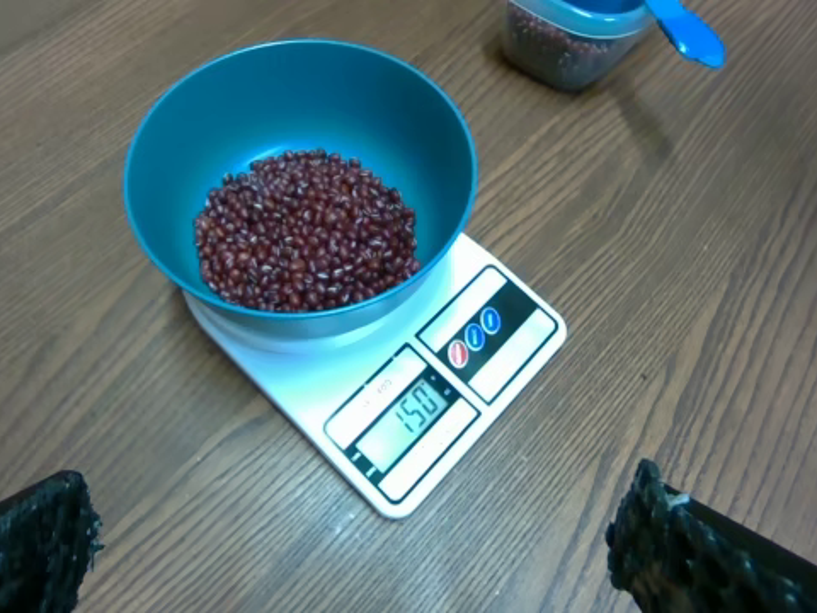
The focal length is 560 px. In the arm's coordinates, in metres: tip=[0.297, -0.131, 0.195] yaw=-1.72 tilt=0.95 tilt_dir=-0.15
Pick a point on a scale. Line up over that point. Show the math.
Scale: pixel (509, 324)
Spot straight below the gripper: (363, 568)
Gap right in the picture ≈ 0.084 m
Gap up in the picture ≈ 0.128 m
Picture right, in the arm's axes = (cos(yaw), sin(yaw)) = (cos(-1.72), sin(-1.72)) = (-0.149, -0.989)
Picture up, in the arm's axes = (-sin(yaw), cos(yaw)) = (0.989, -0.149)
Move = gap right × picture right + gap up × picture up = 0.084 × (-0.149, -0.989) + 0.128 × (0.989, -0.149) = (0.114, -0.102) m
Goal = tip + move = (0.297, -0.131) + (0.114, -0.102) = (0.411, -0.233) m
Distance to move = √(0.114² + (-0.102)²) = 0.153 m
Lined up before the move (within 0.02 m)? 0.153 ≥ 0.02, so no
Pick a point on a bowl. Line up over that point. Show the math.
Bowl: pixel (380, 118)
Spot straight below the gripper: (363, 568)
Gap right in the picture ≈ 0.008 m
Gap up in the picture ≈ 0.234 m
Picture right, in the arm's axes = (cos(yaw), sin(yaw)) = (cos(-1.72), sin(-1.72)) = (-0.149, -0.989)
Picture up, in the arm's axes = (-sin(yaw), cos(yaw)) = (0.989, -0.149)
Move = gap right × picture right + gap up × picture up = 0.008 × (-0.149, -0.989) + 0.234 × (0.989, -0.149) = (0.230, -0.043) m
Goal = tip + move = (0.297, -0.131) + (0.230, -0.043) = (0.527, -0.174) m
Distance to move = √(0.230² + (-0.043)²) = 0.234 m
Lined up before the move (within 0.02 m)? 0.234 ≥ 0.02, so no
